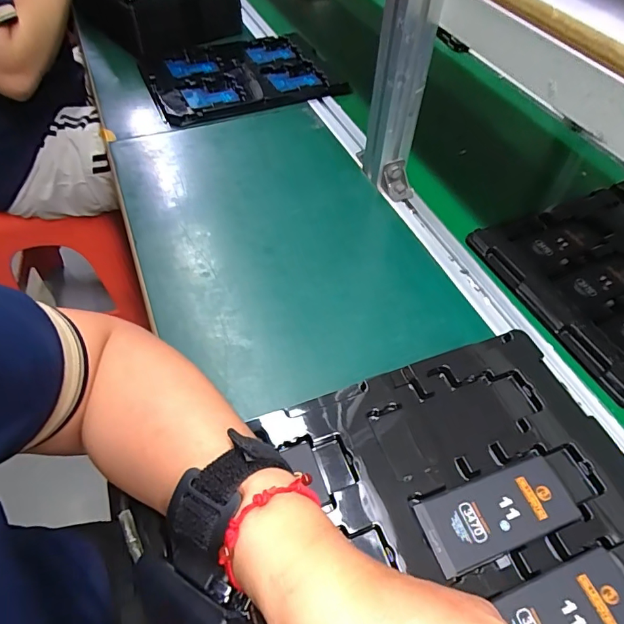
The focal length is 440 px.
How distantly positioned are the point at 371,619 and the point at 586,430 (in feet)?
0.769

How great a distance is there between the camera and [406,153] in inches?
20.64

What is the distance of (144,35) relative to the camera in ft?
2.353

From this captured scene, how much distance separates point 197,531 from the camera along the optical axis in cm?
19.8

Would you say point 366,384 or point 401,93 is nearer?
point 366,384

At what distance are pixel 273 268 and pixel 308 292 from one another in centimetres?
5.0

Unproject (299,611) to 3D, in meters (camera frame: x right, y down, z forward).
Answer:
(-0.004, 0.109, 0.161)

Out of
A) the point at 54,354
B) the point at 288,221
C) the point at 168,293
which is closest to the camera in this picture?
the point at 54,354

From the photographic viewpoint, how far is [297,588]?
0.541 ft

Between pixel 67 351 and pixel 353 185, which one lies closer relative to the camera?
pixel 67 351

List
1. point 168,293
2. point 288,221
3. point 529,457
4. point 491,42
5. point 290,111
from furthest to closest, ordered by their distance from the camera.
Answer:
point 290,111, point 288,221, point 168,293, point 491,42, point 529,457

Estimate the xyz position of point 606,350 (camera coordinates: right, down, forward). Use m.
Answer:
(0.268, 0.035, 0.402)

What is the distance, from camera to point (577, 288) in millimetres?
448

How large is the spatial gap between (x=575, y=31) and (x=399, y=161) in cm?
23.4

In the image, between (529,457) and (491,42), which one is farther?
(491,42)

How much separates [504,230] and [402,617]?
17.04 inches

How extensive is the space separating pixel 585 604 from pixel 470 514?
0.239ft

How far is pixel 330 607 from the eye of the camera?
158 mm

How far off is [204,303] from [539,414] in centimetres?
30.5

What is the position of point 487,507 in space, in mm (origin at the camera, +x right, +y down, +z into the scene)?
(112, 125, 283)

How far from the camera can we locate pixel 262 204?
525 millimetres

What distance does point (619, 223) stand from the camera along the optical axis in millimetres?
509

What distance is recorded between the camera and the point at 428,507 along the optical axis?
0.284m
